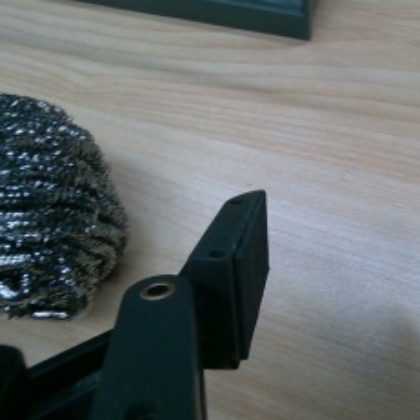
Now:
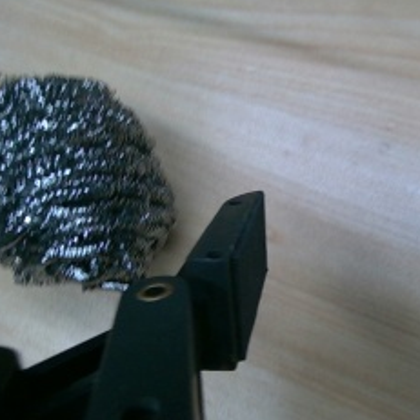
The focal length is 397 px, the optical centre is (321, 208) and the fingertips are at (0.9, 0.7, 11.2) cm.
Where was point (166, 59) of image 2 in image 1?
[129, 102]
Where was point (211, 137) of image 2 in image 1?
[171, 170]
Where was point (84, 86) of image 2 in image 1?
[39, 105]
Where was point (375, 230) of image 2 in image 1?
[343, 253]
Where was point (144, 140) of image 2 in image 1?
[98, 160]
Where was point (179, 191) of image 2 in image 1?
[133, 220]
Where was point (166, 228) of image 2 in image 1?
[115, 250]
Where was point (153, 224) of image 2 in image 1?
[100, 239]
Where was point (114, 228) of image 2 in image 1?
[54, 237]
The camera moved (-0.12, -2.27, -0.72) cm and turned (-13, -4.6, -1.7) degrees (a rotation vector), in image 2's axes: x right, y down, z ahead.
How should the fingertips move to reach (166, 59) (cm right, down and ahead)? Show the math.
Match in image 1: (129, 102)
Lens distortion: small
With the camera's turn undone = (129, 102) rotated by (13, 4.6, 1.7) degrees = (156, -2)
Parallax in y = -2 − 59 = -61 px
Pixels from centre = -2 − 208 = -210 px
Depth = (focal length × move down − pixels from centre × move ahead) ÷ parallax = (397 × (-2.27) − (-210) × (-0.72)) ÷ (-61) = (-901.19 − 151.2) ÷ (-61) = -1052.39 ÷ (-61) = 17.3 cm
Right of the camera = (x − centre x) × depth ÷ focal length = (166 − 321) × 17.3 ÷ 397 = -6.8 cm
Down from the camera = (y − centre y) × depth ÷ focal length = (59 − 208) × 17.3 ÷ 397 = -6.5 cm
From the fingertips = (right, down, depth) − fingertips = (-6.8, -6.5, 17.3) − (0.9, 0.7, 11.2) = (-7.7, -7.2, 6.1) cm
Between the fingers? no
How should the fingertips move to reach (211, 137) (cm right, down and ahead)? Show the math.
Match in image 1: (171, 170)
Lens distortion: small
With the camera's turn undone = (171, 170) rotated by (13, 4.6, 1.7) degrees = (203, 74)
Parallax in y = 74 − 137 = -63 px
Pixels from centre = 74 − 208 = -134 px
Depth = (focal length × move down − pixels from centre × move ahead) ÷ parallax = (397 × (-2.27) − (-134) × (-0.72)) ÷ (-63) = (-901.19 − 96.48) ÷ (-63) = -997.67 ÷ (-63) = 15.8 cm
Right of the camera = (x − centre x) × depth ÷ focal length = (211 − 321) × 15.8 ÷ 397 = -4.4 cm
Down from the camera = (y − centre y) × depth ÷ focal length = (137 − 208) × 15.8 ÷ 397 = -2.8 cm
From the fingertips = (right, down, depth) − fingertips = (-4.4, -2.8, 15.8) − (0.9, 0.7, 11.2) = (-5.3, -3.5, 4.6) cm
Between the fingers? no
